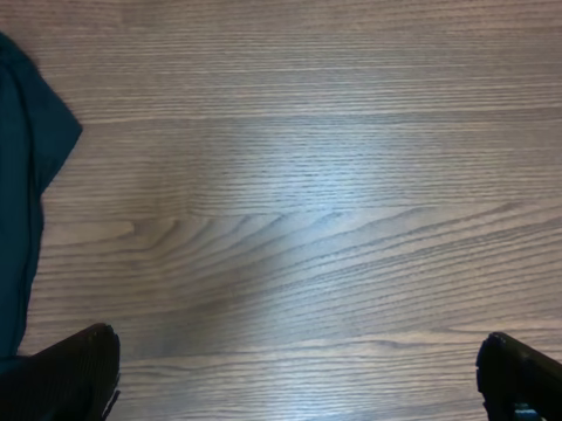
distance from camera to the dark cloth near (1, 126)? 0.298 meters
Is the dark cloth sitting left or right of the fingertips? left
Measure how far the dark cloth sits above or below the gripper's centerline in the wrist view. up 0.001 meters
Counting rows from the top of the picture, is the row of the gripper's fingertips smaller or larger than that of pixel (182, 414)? smaller
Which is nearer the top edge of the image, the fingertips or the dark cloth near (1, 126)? the dark cloth near (1, 126)
